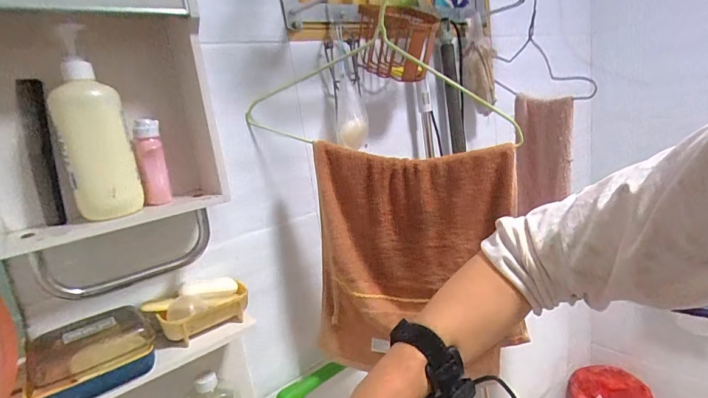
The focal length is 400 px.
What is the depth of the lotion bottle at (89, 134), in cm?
46.3
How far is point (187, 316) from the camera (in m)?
0.56
